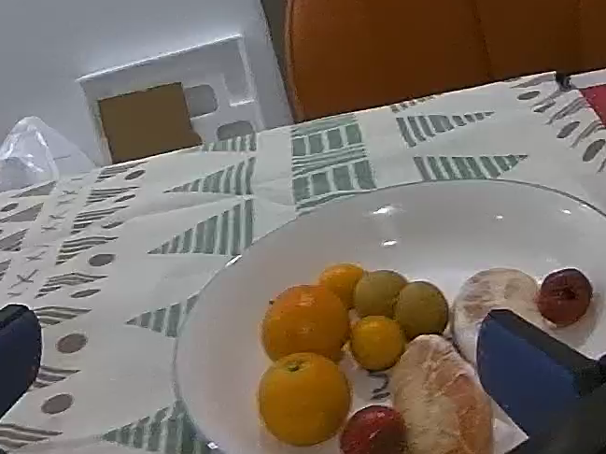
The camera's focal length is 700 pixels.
shallower of the white plate at (424, 231) and the orange at (305, 391) - the orange
the orange at (305, 391) width - 0.04 m
the small red apple at (373, 442) depth - 0.24 m
